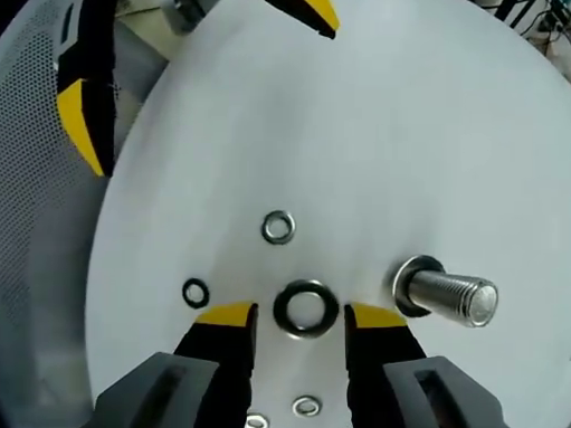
more remote of the spot at column 324, row 374 and the spot at column 387, row 63: the spot at column 387, row 63
viewer distance to the spot at column 226, row 202: 5.6 inches
sensor-to-spot at column 429, row 292 distance: 3.5 inches
spatial distance the spot at column 264, row 180 to the spot at column 324, row 374: 5.0 inches
the spot at column 264, row 180 camera range: 5.6 inches
the spot at column 403, row 248 camera range: 5.1 inches
the spot at column 273, row 333 distance from lens: 5.1 inches
